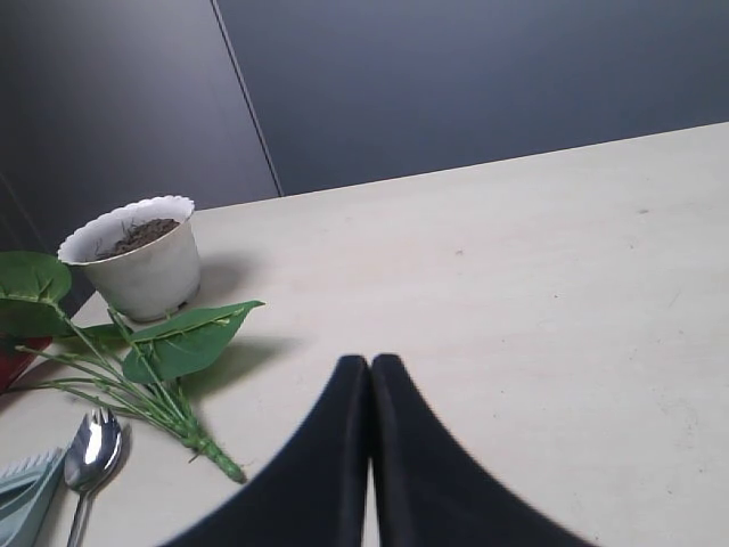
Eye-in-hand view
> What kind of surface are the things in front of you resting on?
A pale, light-coloured tabletop.
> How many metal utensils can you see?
You can see one metal utensil.
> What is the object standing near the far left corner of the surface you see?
It is a white pot with a scalloped rim and dark soil in it.
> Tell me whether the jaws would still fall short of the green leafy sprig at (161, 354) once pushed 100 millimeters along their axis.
yes
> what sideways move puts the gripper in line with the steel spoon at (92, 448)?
left 194 millimeters
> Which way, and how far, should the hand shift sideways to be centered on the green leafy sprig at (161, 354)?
left 162 millimeters
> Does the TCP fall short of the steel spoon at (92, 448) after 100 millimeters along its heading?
yes
